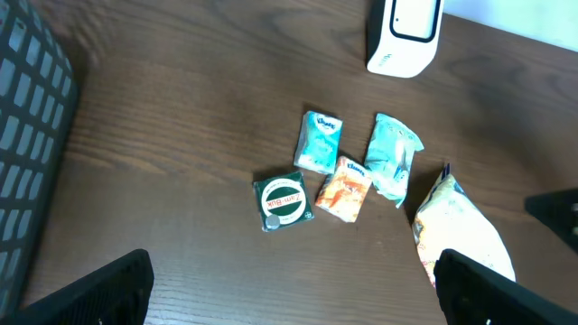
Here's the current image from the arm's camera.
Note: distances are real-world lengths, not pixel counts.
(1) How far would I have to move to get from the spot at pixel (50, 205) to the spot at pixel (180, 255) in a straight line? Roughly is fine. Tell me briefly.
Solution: About 6 inches, straight-line.
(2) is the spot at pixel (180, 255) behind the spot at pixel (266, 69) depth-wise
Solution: no
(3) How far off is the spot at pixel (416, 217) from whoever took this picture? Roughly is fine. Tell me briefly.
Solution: Estimated at 15 inches.
